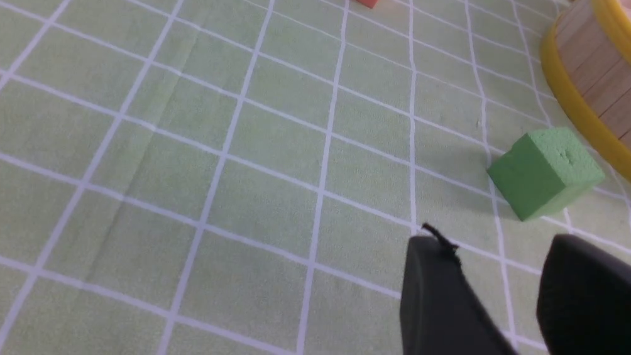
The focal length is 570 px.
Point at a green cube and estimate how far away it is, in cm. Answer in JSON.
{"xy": [547, 170], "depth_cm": 29.6}
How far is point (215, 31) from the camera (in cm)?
33.0
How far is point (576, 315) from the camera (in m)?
0.100
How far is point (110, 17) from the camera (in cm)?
30.6
